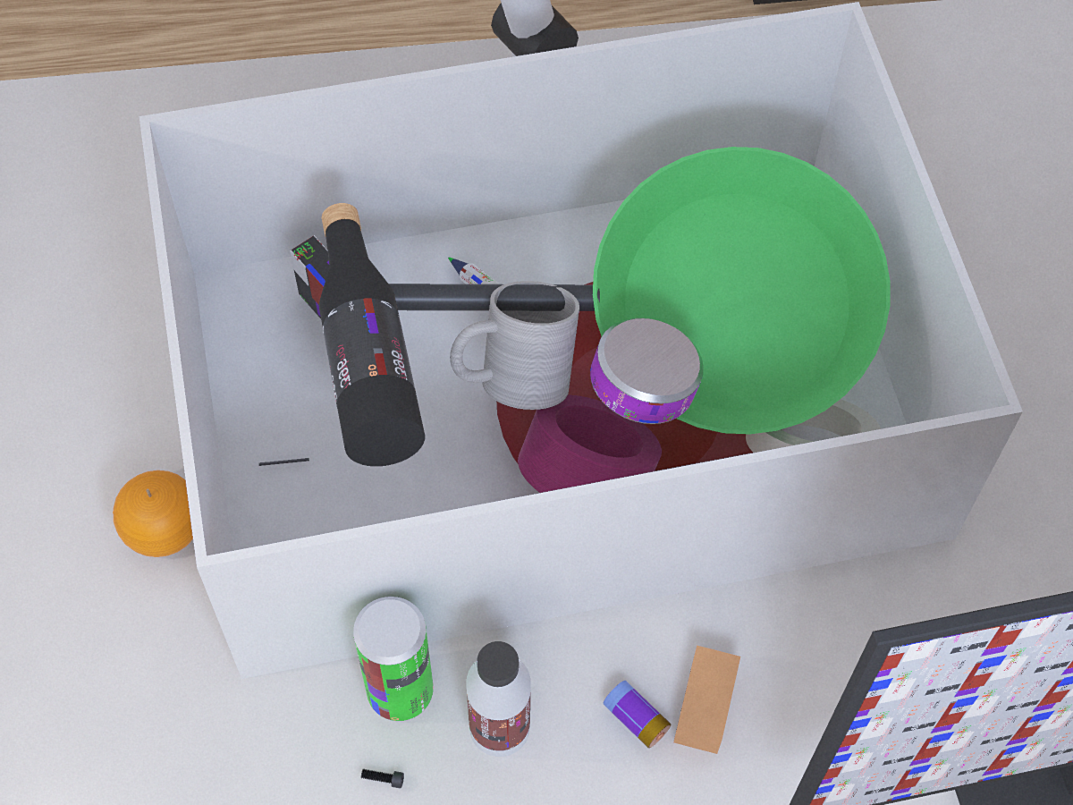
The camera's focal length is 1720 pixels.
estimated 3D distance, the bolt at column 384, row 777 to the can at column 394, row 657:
0.13 m.
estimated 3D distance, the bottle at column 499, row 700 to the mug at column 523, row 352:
0.28 m.
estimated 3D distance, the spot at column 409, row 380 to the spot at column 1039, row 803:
0.58 m.
